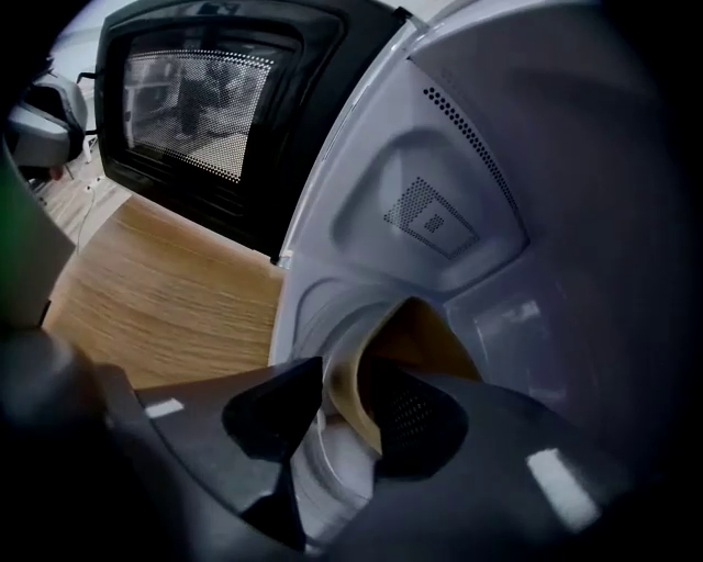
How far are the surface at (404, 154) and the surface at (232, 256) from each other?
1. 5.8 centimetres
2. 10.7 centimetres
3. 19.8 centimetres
3
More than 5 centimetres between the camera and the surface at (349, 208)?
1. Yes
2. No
1
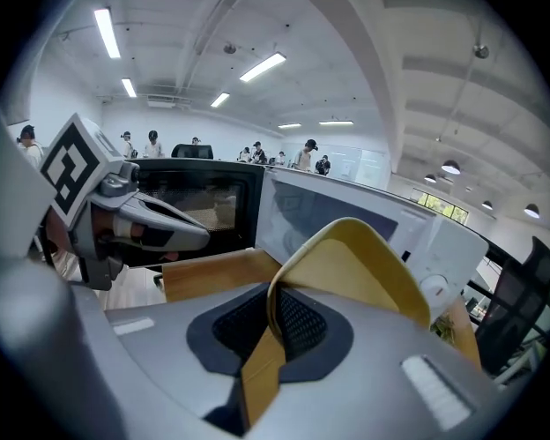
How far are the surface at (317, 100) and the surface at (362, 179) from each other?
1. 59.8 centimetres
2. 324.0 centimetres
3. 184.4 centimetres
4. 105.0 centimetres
2
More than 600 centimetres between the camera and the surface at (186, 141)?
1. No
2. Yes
1
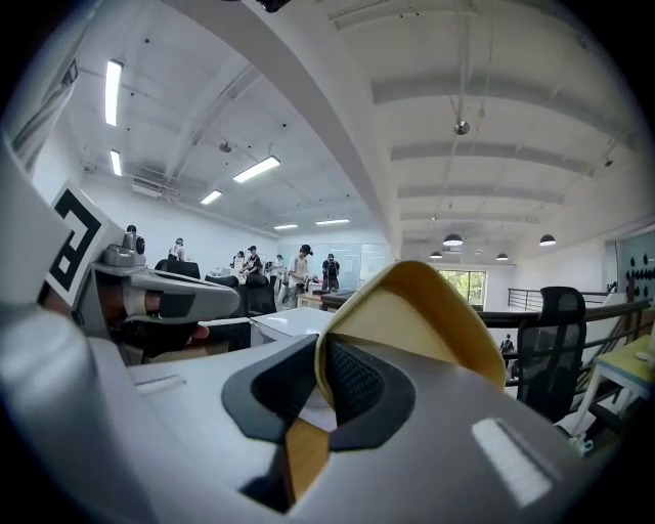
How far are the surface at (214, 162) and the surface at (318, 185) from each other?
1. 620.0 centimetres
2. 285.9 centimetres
2
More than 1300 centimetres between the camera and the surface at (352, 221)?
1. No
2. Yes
1
